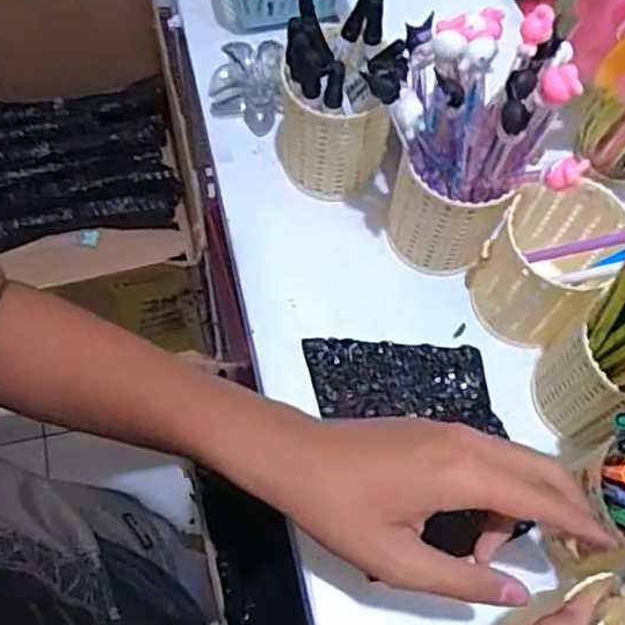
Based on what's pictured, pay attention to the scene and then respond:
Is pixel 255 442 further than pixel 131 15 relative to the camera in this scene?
No

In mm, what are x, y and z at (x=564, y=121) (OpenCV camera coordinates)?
(209, -158, 606)

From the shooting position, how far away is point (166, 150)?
1021mm

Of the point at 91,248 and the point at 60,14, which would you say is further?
the point at 91,248

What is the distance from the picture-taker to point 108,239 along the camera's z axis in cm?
98.0

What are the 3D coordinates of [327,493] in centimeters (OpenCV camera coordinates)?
(0.8, 9.1, 35.7)

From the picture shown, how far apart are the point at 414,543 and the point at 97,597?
0.239 meters

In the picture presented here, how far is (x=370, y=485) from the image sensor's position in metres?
0.352

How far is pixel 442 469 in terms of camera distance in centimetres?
34.4

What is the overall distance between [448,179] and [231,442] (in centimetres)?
26.0

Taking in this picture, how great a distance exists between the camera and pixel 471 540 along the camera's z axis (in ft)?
1.291

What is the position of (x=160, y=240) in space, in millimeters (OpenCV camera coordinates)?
(-205, -96, 987)

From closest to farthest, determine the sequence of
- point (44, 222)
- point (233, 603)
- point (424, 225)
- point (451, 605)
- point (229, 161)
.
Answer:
point (451, 605)
point (424, 225)
point (229, 161)
point (233, 603)
point (44, 222)

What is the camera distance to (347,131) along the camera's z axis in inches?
20.19

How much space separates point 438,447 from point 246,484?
100mm

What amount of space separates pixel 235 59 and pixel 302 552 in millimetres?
387

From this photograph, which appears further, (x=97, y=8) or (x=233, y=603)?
(x=97, y=8)

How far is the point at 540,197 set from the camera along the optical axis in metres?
0.500

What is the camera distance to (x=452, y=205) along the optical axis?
1.576ft

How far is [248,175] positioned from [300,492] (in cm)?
30.8

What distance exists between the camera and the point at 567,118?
0.607 metres

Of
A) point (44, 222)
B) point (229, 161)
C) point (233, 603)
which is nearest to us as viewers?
point (229, 161)

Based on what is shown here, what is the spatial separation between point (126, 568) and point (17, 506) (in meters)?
0.091
